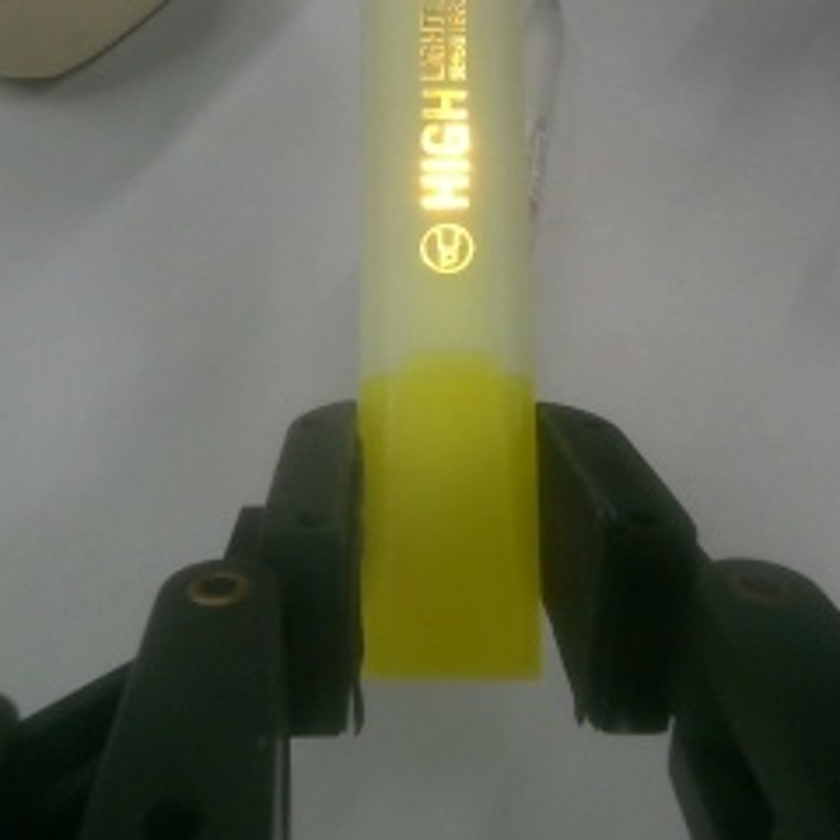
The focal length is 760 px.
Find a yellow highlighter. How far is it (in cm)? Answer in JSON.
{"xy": [449, 386], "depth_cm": 8.5}
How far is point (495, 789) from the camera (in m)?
0.142
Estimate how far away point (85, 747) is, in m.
0.065
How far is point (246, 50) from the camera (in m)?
0.196
